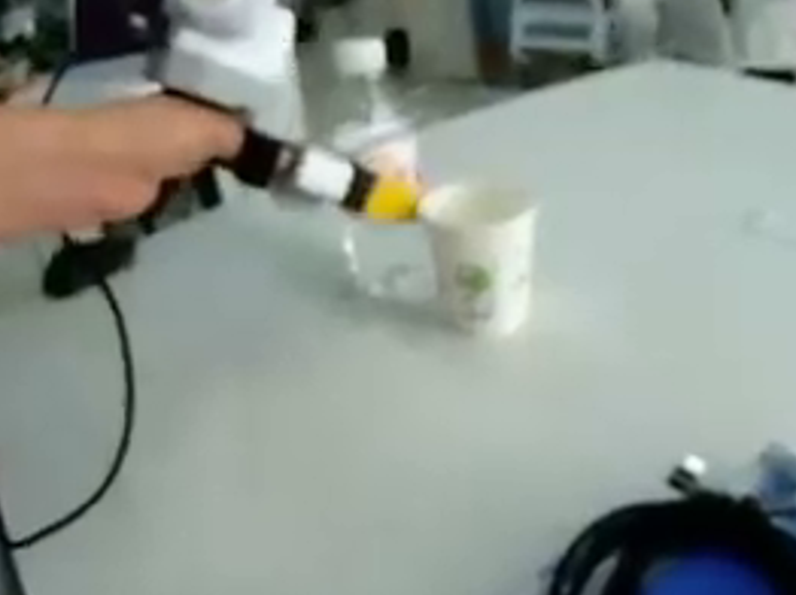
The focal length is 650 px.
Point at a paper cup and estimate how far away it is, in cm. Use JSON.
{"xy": [481, 229], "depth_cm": 36.1}
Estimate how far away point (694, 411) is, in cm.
32.6
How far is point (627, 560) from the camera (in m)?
0.23
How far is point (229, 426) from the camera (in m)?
0.36
